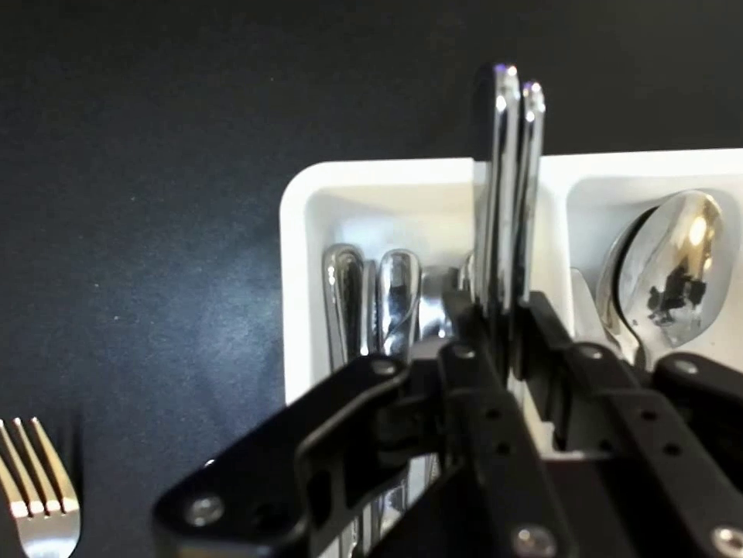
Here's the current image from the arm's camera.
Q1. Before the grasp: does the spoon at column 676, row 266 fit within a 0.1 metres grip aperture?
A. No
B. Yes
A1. B

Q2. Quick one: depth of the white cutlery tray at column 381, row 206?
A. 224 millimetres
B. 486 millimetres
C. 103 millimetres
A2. A

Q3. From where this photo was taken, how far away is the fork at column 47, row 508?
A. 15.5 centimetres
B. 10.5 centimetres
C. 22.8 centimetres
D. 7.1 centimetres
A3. C

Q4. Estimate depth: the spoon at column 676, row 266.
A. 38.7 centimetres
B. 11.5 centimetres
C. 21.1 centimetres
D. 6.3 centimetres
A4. C

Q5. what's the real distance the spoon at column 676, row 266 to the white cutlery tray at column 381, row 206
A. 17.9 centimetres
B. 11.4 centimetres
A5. B

